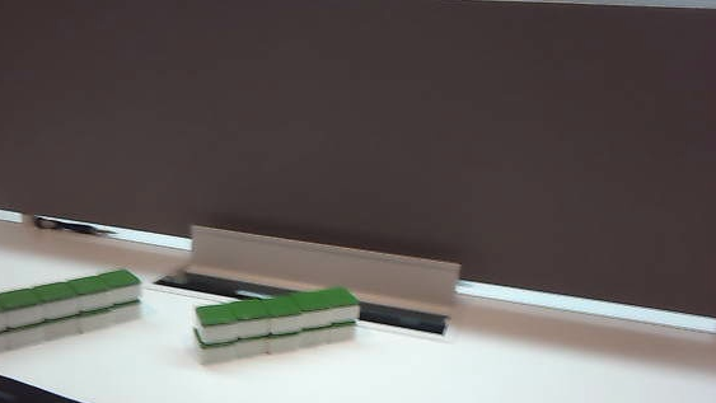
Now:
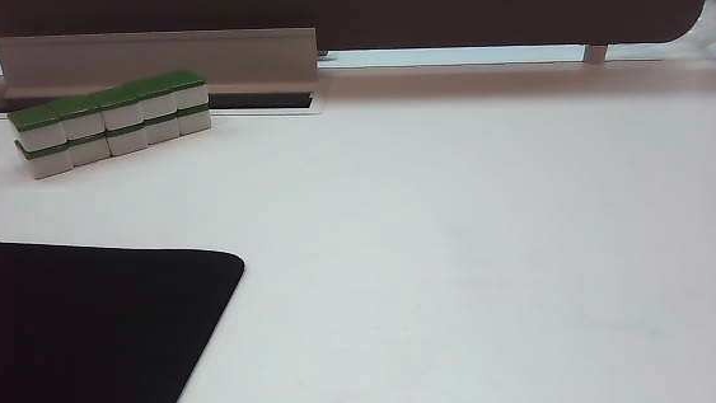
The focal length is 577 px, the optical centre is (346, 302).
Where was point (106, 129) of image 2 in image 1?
[270, 332]
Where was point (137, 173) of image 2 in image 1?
[286, 376]
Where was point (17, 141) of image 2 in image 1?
[195, 329]
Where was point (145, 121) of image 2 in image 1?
[303, 329]
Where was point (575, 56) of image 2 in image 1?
[708, 328]
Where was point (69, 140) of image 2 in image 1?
[239, 338]
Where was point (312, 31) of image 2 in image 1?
[457, 266]
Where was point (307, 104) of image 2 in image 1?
[440, 330]
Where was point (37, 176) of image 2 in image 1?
[203, 362]
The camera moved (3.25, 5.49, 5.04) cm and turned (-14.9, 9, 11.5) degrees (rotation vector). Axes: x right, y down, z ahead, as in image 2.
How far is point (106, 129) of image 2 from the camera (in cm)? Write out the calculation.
Same point in image 1: (270, 332)
Lens distortion: small
With the camera's turn undone = (270, 332) rotated by (14.9, -9, -11.5) degrees = (165, 204)
Parallax in y = 204 - 129 = 75 px
Pixels from centre = 204 - 302 = -98 px
Depth = (focal length × move down - pixels from centre × move ahead) / parallax = (577 × 5.49 - (-98) × 5.04) / 75 = (3167.73 - (-493.92)) / 75 = 3661.65 / 75 = 48.8 cm
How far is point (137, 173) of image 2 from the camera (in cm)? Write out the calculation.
Same point in image 1: (286, 376)
Lens distortion: small
With the camera's turn undone = (286, 376) rotated by (14.9, -9, -11.5) degrees = (194, 246)
Parallax in y = 246 - 173 = 73 px
Pixels from centre = 246 - 302 = -56 px
Depth = (focal length × move down - pixels from centre × move ahead) / parallax = (577 × 5.49 - (-56) × 5.04) / 73 = (3167.73 - (-282.24)) / 73 = 3449.97 / 73 = 47.3 cm
